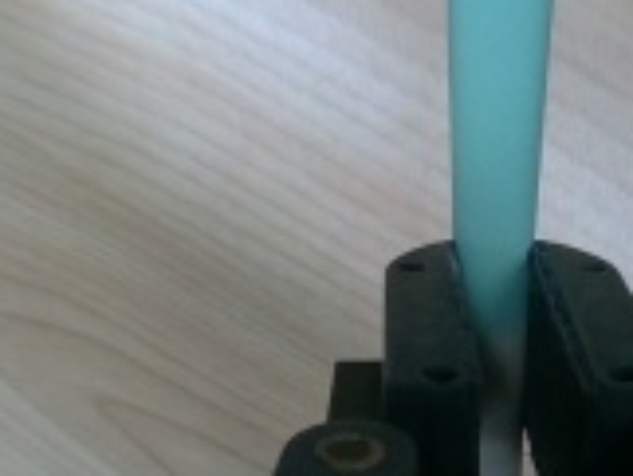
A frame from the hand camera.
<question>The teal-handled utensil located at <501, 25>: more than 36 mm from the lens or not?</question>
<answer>Yes.</answer>
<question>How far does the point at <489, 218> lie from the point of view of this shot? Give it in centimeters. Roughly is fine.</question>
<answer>About 9 cm.</answer>
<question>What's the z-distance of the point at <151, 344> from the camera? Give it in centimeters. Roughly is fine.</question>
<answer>About 21 cm.</answer>
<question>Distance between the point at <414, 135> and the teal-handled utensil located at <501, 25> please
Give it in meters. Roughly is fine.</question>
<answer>About 0.13 m.</answer>
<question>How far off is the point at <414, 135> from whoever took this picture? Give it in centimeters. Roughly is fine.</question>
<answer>About 20 cm.</answer>
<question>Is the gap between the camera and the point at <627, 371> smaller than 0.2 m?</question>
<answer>Yes.</answer>
